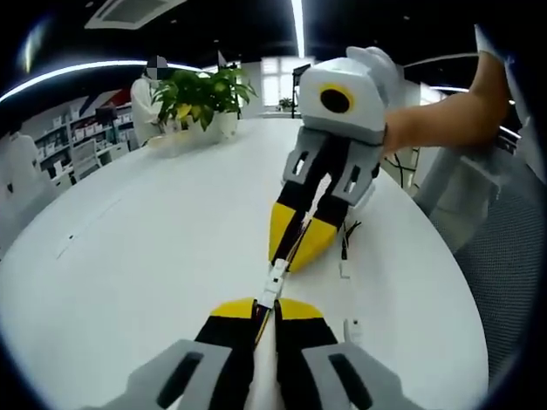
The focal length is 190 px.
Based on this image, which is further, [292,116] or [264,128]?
[292,116]

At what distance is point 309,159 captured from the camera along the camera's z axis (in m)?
0.161

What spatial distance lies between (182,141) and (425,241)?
0.703 metres

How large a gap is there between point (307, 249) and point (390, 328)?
0.096m

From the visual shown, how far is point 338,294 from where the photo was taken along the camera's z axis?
13.1cm

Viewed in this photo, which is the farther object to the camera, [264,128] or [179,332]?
[264,128]

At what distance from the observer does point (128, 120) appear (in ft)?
13.196

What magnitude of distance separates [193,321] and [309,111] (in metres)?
0.195

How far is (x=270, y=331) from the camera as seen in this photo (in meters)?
0.099

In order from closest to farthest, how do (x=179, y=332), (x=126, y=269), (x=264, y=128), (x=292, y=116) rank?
(x=179, y=332)
(x=126, y=269)
(x=264, y=128)
(x=292, y=116)

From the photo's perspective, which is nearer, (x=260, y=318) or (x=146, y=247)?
(x=260, y=318)

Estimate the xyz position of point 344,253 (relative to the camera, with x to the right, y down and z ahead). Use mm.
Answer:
(71, 47, 169)

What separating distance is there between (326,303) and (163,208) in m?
0.257

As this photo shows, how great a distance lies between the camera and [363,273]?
14.7 cm

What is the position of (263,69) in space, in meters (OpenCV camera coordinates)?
(-0.268, -4.312, 4.670)

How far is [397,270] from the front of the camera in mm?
144

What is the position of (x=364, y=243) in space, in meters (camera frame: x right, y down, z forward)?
(0.100, 0.041, 0.181)

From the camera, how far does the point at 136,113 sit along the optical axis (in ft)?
3.120

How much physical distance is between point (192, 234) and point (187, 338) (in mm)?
125

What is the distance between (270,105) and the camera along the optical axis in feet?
17.024

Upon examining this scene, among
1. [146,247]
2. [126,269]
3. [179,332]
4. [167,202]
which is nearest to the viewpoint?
[179,332]

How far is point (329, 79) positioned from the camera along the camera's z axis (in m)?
0.108

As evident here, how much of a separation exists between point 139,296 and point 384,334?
20.9 centimetres
